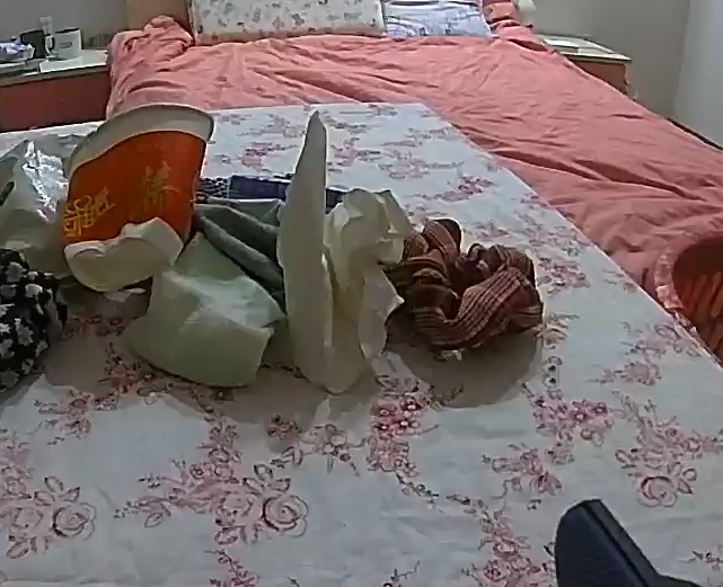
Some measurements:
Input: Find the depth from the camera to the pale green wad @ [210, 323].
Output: 29.2 cm.
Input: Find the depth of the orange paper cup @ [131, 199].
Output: 31.7 cm.
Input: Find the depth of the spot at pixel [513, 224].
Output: 45.5 cm.
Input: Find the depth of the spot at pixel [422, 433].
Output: 27.4 cm.
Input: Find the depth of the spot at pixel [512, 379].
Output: 30.8 cm.
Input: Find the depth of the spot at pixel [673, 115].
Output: 318.7 cm.
